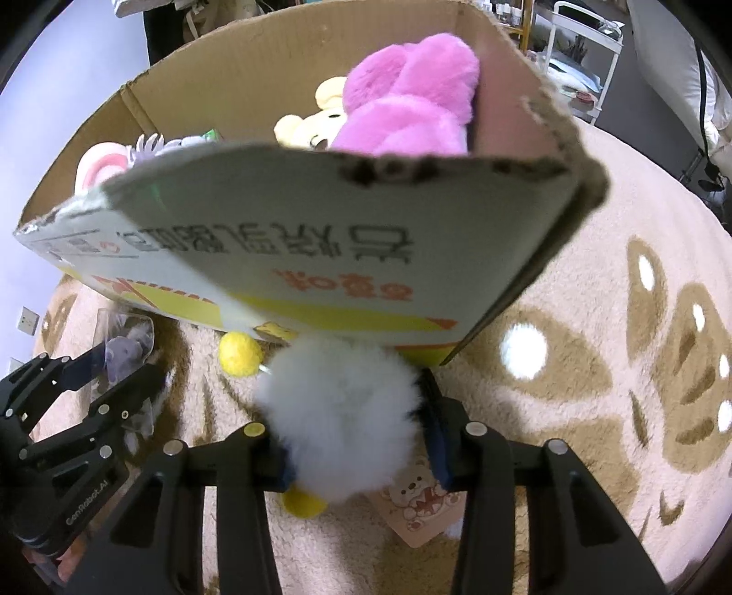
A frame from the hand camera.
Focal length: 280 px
> Find a pink plush and give the pixel. It may not be in the frame, in which case answer 'NOT_FOUND'.
(407, 96)
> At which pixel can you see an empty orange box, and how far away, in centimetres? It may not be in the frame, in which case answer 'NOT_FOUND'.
NOT_FOUND
> Depth estimate for the fluffy white pom-pom plush, please. It may not be in the frame, in which case answer 'NOT_FOUND'.
7.7 cm
> what's the real distance the cream-yellow plush at (316, 121) to pixel (477, 372)
It may not be in the frame, in which case answer 'NOT_FOUND'.
14.7 cm
> how far away is pixel (210, 430) from the camera in this shot
12.4 cm
